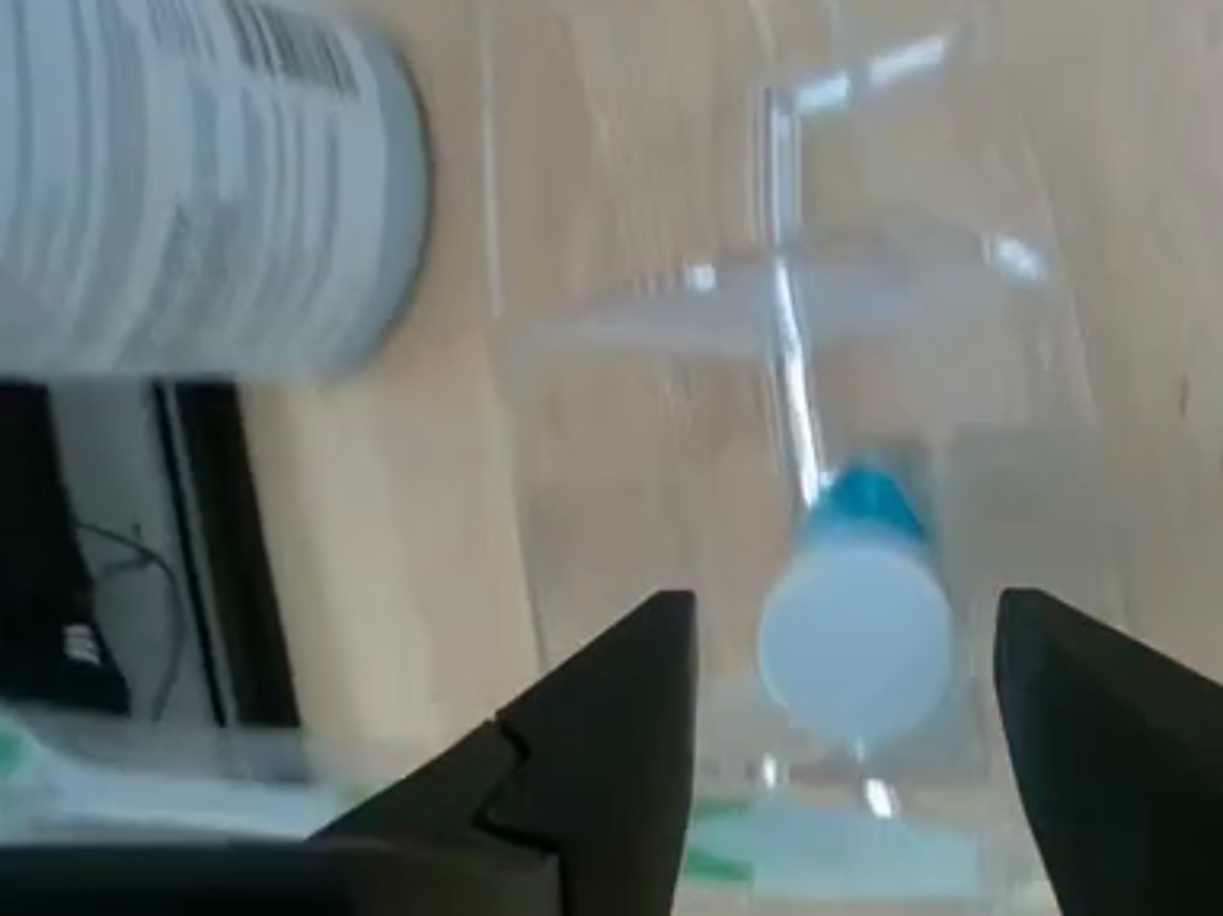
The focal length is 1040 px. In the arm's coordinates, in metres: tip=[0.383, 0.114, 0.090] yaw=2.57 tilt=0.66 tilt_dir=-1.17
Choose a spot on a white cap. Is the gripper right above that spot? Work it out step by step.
White cap: at (854, 620)
Where the gripper would land: (841, 624)
Gap right in the image ≈ 0.001 m
Gap up in the image ≈ 0.001 m
Image right, in the arm's axes = (cos(yaw), sin(yaw)) = (cos(2.57), sin(2.57)) = (-0.841, 0.541)
Image up, in the arm's axes = (-sin(yaw), cos(yaw)) = (-0.541, -0.841)
Move = gap right × image right + gap up × image up = 0.001 × (-0.841, 0.541) + 0.001 × (-0.541, -0.841) = (-0.001, 0.000) m
Goal = tip + move = (0.383, 0.114) + (-0.001, 0.000) = (0.382, 0.114) m
Length of the move = √((-0.001)² + 0.000²) = 0.001 m
Lined up (within 0.02 m)? 0.001 < 0.02, so yes
